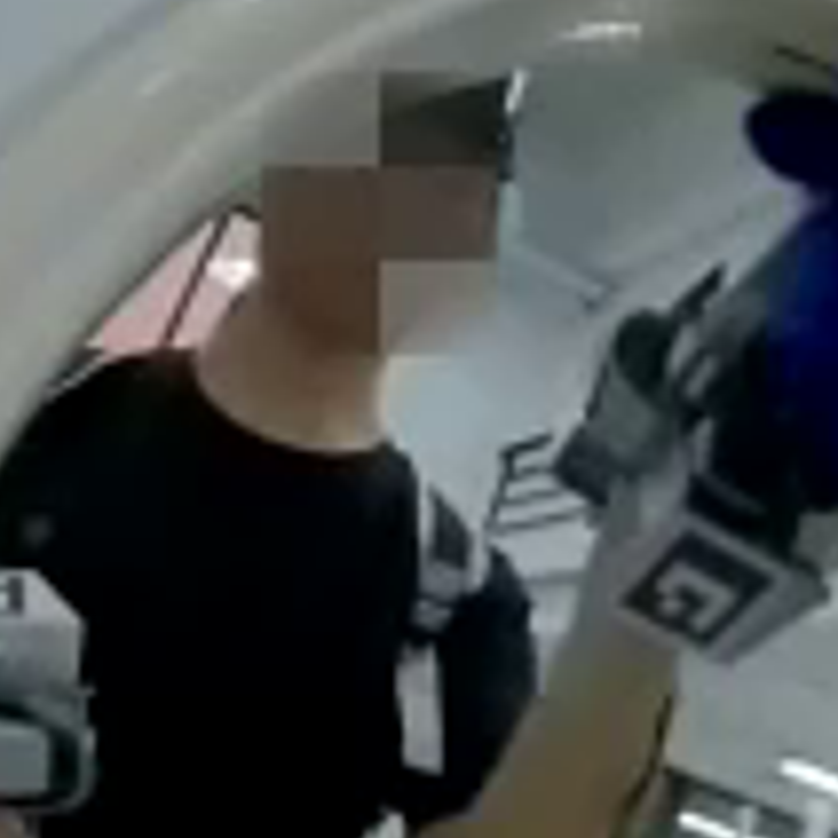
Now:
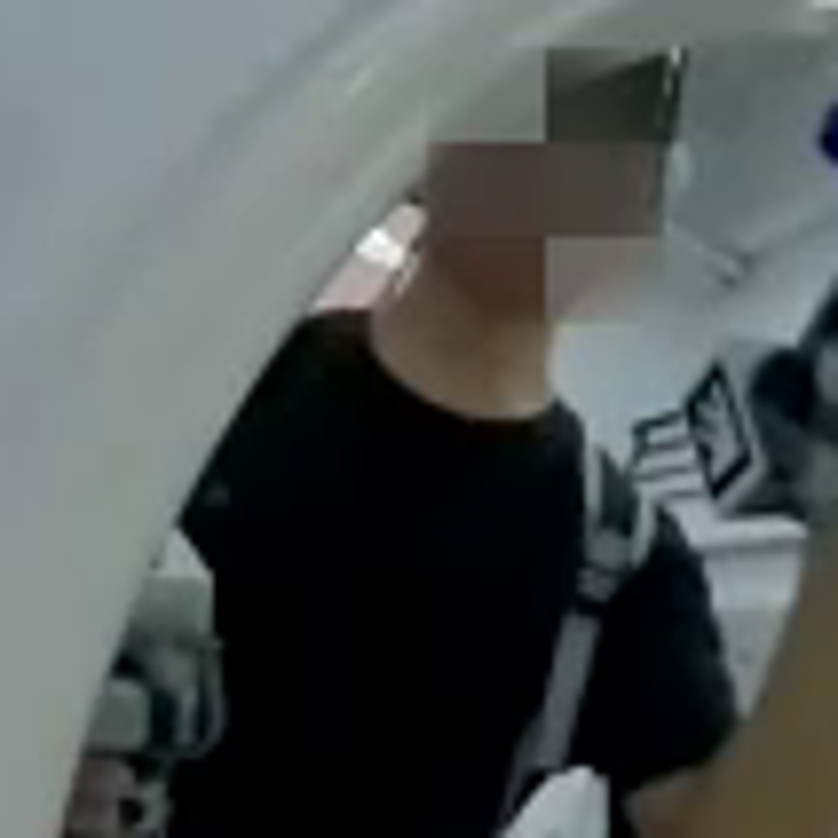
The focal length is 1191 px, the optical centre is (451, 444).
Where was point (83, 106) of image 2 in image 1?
out of view
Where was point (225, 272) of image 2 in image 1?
out of view
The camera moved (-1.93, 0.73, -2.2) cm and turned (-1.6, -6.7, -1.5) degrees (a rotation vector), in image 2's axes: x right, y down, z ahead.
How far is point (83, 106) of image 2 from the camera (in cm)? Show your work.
Same point in image 1: out of view, so can't triangulate
Depth by eye ≈ 27.3 cm
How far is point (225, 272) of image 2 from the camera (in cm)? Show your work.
Same point in image 1: out of view, so can't triangulate
Depth by eye ≈ 26.5 cm
